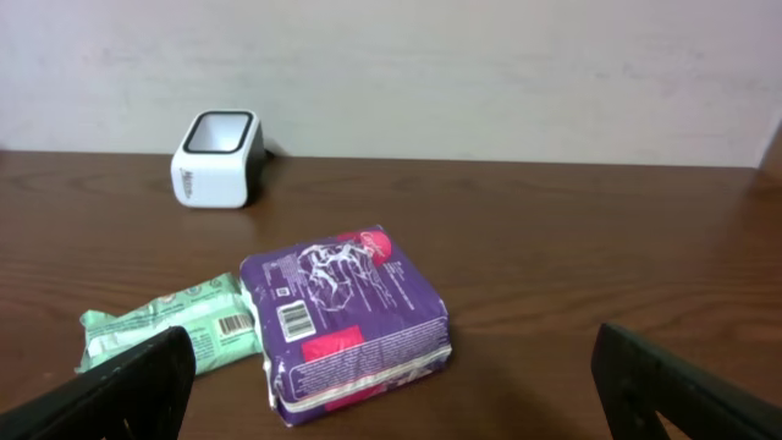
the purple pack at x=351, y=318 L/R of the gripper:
left
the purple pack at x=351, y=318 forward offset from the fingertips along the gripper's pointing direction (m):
0.122
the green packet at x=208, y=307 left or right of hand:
left
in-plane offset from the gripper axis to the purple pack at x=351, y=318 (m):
left 0.023, down 0.084
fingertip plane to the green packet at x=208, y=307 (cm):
16.0
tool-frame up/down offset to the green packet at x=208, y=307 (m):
down 0.106
